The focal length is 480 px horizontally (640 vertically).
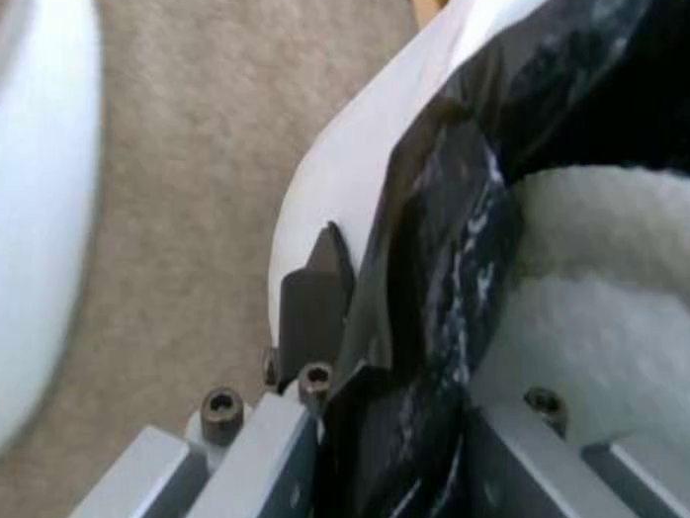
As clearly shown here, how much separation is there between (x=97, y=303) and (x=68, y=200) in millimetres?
51

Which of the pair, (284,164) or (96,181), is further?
(284,164)

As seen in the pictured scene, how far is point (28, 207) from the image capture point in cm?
23.1

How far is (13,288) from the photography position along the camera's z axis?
224 millimetres

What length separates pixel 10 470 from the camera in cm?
24.2

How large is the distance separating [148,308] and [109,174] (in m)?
0.07

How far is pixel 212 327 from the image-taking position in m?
0.32

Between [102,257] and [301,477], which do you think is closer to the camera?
[301,477]

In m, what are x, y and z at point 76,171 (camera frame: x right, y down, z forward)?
(-0.160, -0.039, 0.274)

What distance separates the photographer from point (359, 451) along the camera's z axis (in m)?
0.08

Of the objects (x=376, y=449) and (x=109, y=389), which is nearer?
(x=376, y=449)

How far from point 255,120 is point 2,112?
0.19 metres

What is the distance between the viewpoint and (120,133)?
0.32 m

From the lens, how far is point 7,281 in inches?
8.68

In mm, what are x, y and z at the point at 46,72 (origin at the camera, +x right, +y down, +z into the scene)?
(-161, -76, 248)

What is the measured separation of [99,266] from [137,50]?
132mm

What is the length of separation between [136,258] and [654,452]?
293 millimetres

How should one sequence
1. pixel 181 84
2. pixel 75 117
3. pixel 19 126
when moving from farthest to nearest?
pixel 181 84 > pixel 75 117 > pixel 19 126

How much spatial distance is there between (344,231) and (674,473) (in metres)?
0.09

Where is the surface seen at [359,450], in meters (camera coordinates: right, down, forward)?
(0.002, 0.024, 0.082)

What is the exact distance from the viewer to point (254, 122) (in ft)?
1.26

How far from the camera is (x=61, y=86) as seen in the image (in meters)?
0.26

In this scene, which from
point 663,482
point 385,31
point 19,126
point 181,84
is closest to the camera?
point 663,482
